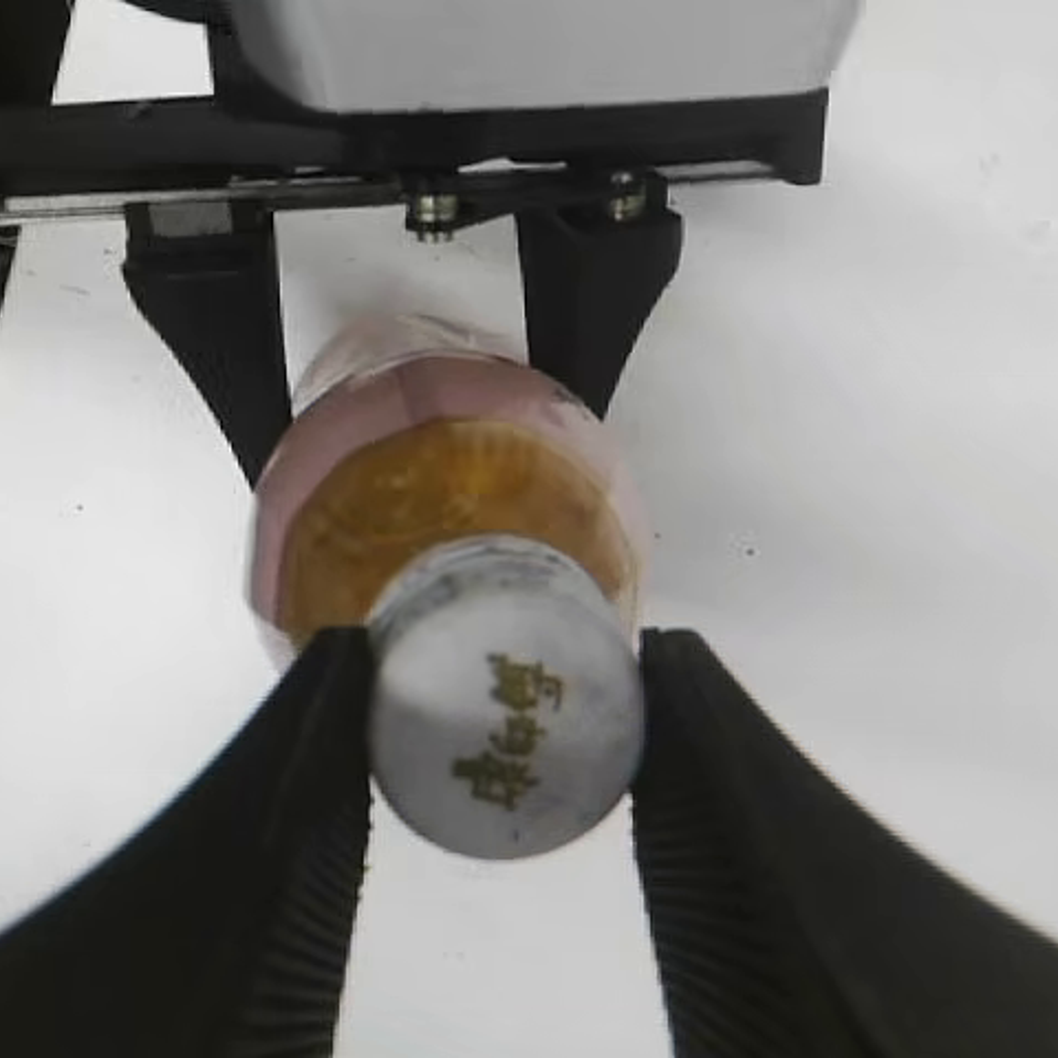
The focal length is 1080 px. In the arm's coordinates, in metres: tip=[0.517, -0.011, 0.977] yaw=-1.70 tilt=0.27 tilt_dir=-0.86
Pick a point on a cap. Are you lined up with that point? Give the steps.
Cap: pixel (508, 735)
Going straight down, the gripper lands at: (509, 715)
Offset right in the image ≈ -0.003 m
Offset up in the image ≈ 0.005 m
Image right, in the arm's axes = (cos(yaw), sin(yaw)) = (cos(-1.70), sin(-1.70)) = (-0.129, -0.992)
Image up, in the arm's axes = (-sin(yaw), cos(yaw)) = (0.992, -0.129)
Move = offset right × image right + offset up × image up = -0.003 × (-0.129, -0.992) + 0.005 × (0.992, -0.129) = (0.005, 0.002) m
New position = tip + move = (0.517, -0.011) + (0.005, 0.002) = (0.522, -0.009) m
Length of the move = √(0.005² + 0.002²) = 0.005 m
Lined up (within 0.02 m)? 0.005 < 0.02, so yes
